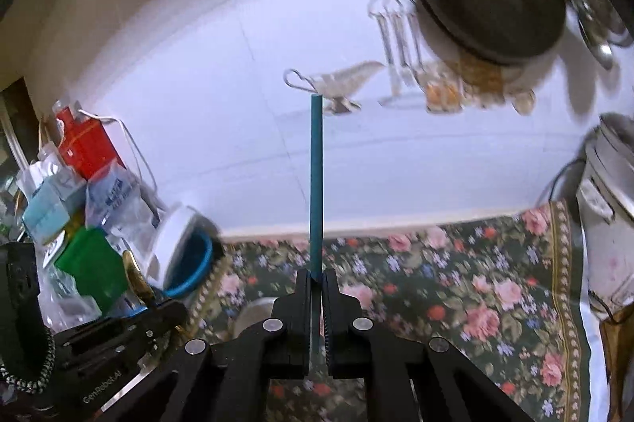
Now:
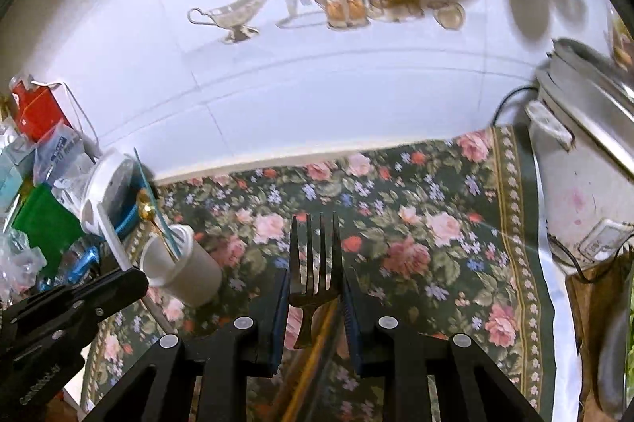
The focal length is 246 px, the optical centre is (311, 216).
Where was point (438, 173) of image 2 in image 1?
[505, 245]
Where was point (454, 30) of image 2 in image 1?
[527, 115]
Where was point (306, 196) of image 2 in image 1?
[390, 267]
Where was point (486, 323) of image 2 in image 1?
[541, 369]
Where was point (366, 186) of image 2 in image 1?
[443, 257]
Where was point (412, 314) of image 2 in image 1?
[488, 370]
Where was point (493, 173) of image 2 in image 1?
[550, 244]
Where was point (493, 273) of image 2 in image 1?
[546, 328]
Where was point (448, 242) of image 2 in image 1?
[512, 306]
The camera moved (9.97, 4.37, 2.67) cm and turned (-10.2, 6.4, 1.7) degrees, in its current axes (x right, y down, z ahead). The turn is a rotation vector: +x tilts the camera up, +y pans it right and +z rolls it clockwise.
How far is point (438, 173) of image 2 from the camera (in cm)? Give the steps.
Match in image 1: (505, 245)
Lens distortion: too large to triangulate
Depth: about 32.5 cm
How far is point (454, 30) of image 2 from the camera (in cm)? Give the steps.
Match in image 1: (527, 115)
Lens distortion: too large to triangulate
Depth: about 21.4 cm
